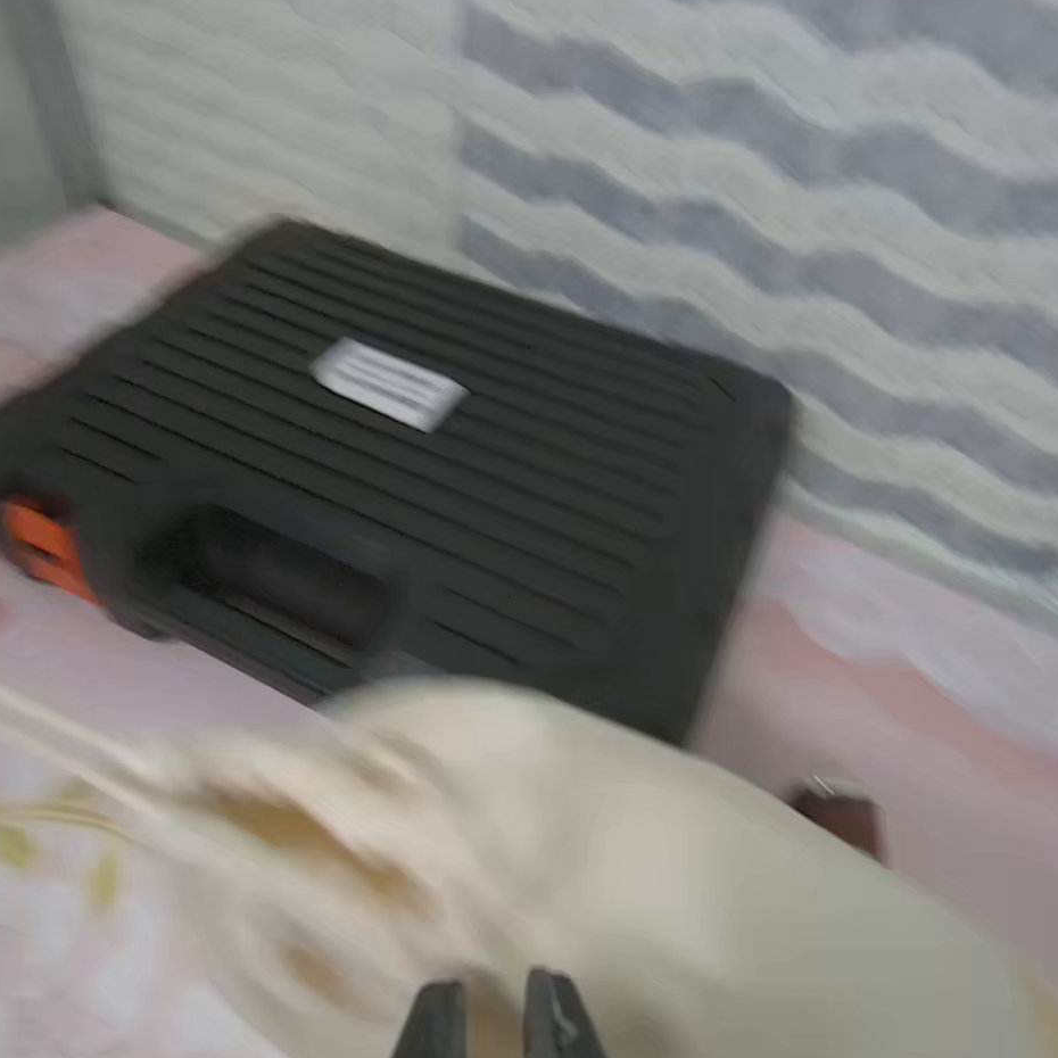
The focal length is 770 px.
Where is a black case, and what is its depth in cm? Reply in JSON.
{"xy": [525, 544], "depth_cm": 33.4}
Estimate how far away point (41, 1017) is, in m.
0.282
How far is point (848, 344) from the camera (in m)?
0.427
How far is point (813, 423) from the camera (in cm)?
46.5
